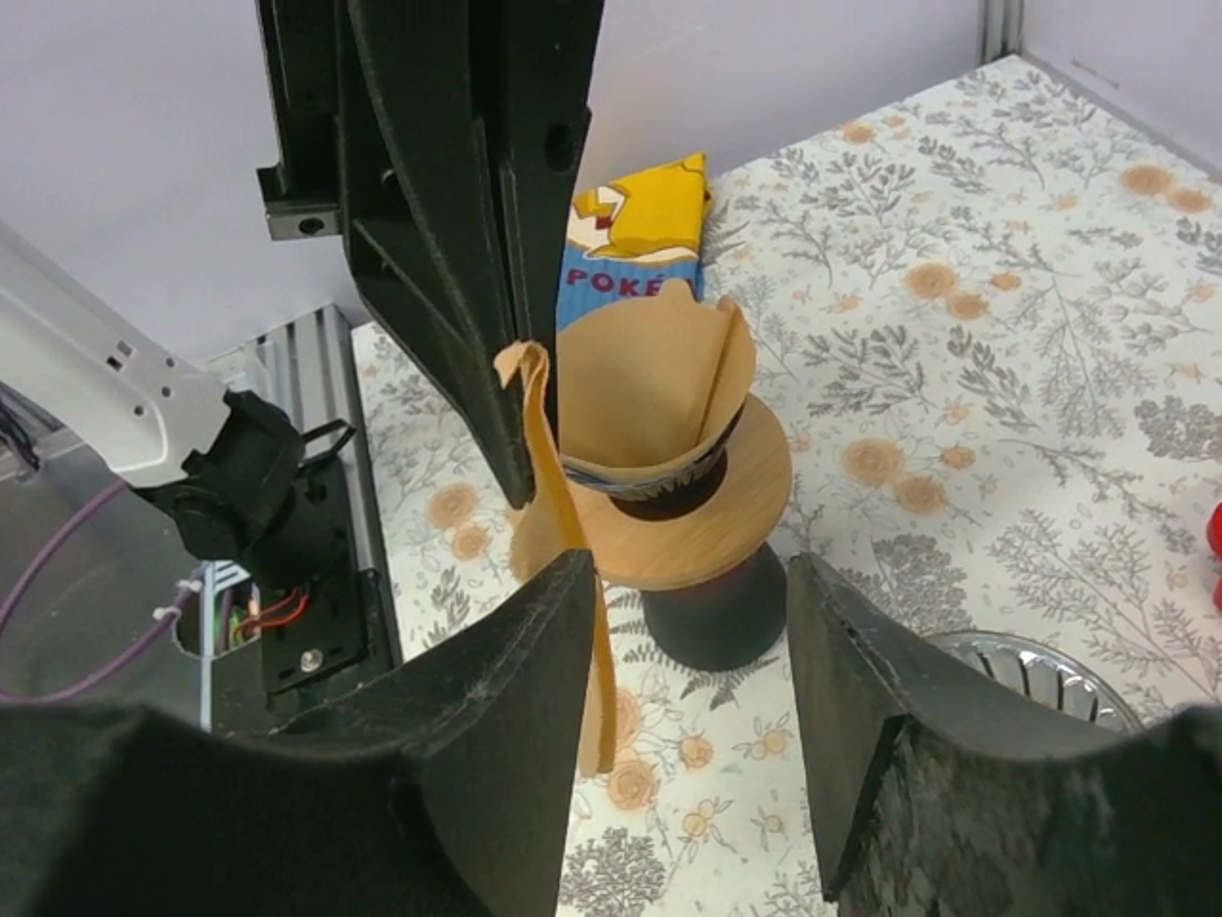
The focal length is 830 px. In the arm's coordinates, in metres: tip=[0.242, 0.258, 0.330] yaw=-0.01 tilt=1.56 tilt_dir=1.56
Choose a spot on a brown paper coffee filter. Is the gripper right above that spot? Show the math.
Brown paper coffee filter: pixel (653, 354)
Going straight down, the gripper lands: below the image
Gap right in the image ≈ -0.045 m
Gap up in the image ≈ 0.196 m
Image right, in the arm's axes = (cos(yaw), sin(yaw)) = (cos(-0.01), sin(-0.01)) = (1.000, -0.010)
Image up, in the arm's axes = (-sin(yaw), cos(yaw)) = (0.010, 1.000)
Move = gap right × image right + gap up × image up = -0.045 × (1.000, -0.010) + 0.196 × (0.010, 1.000) = (-0.043, 0.196) m
New position = tip + move = (0.242, 0.258) + (-0.043, 0.196) = (0.199, 0.454) m
Length of the move = √((-0.043)² + 0.196²) = 0.201 m
Lined up (within 0.02 m)? 0.201 ≥ 0.02, so no
